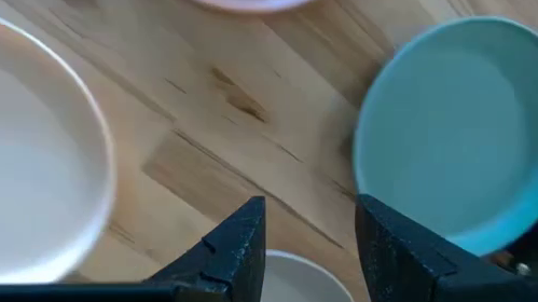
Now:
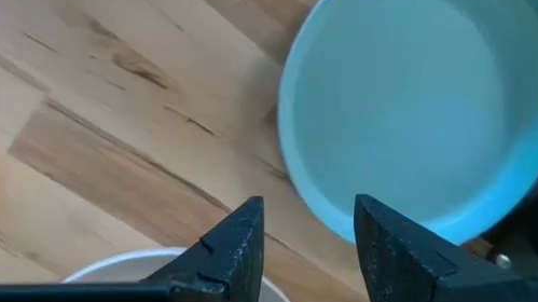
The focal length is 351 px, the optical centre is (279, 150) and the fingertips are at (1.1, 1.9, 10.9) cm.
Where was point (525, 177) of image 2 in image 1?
out of view
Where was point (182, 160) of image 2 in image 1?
[272, 178]
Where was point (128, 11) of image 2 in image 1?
[243, 63]
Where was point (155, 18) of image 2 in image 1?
[262, 69]
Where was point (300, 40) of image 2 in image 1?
[373, 90]
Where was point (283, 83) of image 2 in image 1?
[358, 123]
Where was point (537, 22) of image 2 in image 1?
out of view
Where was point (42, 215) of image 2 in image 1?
[161, 220]
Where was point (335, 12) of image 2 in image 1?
[399, 67]
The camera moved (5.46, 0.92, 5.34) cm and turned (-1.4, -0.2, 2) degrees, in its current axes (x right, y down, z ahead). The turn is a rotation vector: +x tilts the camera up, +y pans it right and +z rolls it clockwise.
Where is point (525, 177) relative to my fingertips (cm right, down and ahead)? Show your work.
Match in image 1: out of view, so can't triangulate
Depth by eye ≈ 24.4 cm
Right of the camera ≈ 17.3 cm
Down from the camera ≈ 1.9 cm
From the fingertips = (right, down, depth) - fingertips = (17.3, 1.9, 24.4) - (1.1, 1.9, 10.9) = (16.2, 0.0, 13.5) cm
Would the fingertips close on that exact spot? no
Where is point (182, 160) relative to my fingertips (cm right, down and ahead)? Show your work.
Match in image 1: (272, 178)
Lens distortion: small
With the camera's turn undone = (272, 178) rotated by (1.4, 0.2, -2) degrees = (274, 170)
Parallax in x = 274 - 182 = 92 px
Pixels from centre = 274 - 279 = -5 px
Depth = (focal length × move right - pixels from centre × move ahead) / parallax = (351 × 5.46 - (-5) × 5.34) / 92 = (1916.46 - (-26.7)) / 92 = 1943.16 / 92 = 21.1 cm
Right of the camera = (x - centre x) × depth / focal length = (182 - 279) × 21.1 / 351 = -5.8 cm
Down from the camera = (y - centre y) × depth / focal length = (160 - 150) × 21.1 / 351 = 0.6 cm
From the fingertips = (right, down, depth) - fingertips = (-5.8, 0.6, 21.1) - (1.1, 1.9, 10.9) = (-6.9, -1.3, 10.2) cm
Would the fingertips close on that exact spot? no
